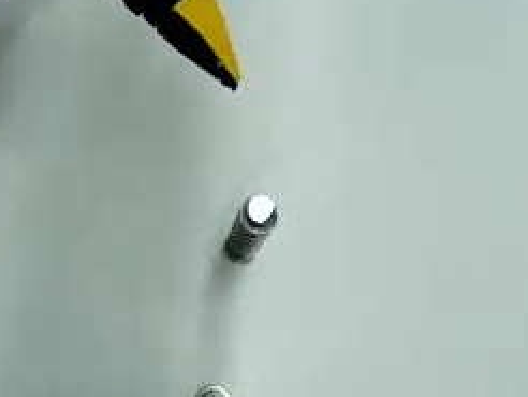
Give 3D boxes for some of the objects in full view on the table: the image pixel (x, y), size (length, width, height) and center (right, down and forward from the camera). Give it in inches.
1. metal cylinder: [256, 217], [0.6, 0.6, 2.3], [-0.3, 0.7, 8.1] in

